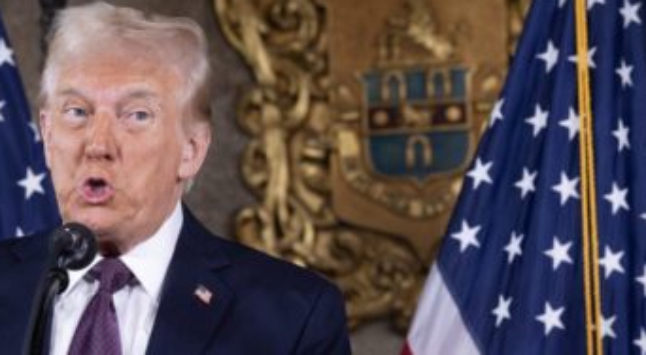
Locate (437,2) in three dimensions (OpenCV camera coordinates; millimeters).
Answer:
(280, -428, 8150)

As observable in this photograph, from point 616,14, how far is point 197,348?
9.38ft

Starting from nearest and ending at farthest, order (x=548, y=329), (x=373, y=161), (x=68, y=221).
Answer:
(x=68, y=221), (x=548, y=329), (x=373, y=161)

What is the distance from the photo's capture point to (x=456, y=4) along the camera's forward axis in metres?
8.14

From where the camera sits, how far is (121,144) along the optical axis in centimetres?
443

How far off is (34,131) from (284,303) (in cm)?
293

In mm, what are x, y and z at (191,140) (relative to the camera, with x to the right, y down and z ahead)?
(-183, -51, 4629)

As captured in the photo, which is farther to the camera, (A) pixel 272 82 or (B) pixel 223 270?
(A) pixel 272 82

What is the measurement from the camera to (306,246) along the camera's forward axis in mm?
8189

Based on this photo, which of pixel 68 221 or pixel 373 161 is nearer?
pixel 68 221

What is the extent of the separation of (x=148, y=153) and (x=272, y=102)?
12.6 ft

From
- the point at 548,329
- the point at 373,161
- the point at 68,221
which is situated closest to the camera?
the point at 68,221

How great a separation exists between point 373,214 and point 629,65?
1271mm

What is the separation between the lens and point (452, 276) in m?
6.91

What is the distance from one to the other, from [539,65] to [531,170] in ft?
0.81

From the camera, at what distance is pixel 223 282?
4602mm

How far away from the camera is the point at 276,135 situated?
27.1ft

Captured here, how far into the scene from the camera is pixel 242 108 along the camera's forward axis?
27.2 feet

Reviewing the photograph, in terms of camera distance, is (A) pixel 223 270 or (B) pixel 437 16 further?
(B) pixel 437 16

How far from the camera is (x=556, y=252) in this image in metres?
6.87

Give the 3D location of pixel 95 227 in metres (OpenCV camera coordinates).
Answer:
(-0.30, 0.07, 4.38)

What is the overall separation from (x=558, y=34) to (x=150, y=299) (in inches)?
108

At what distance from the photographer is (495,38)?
8076mm
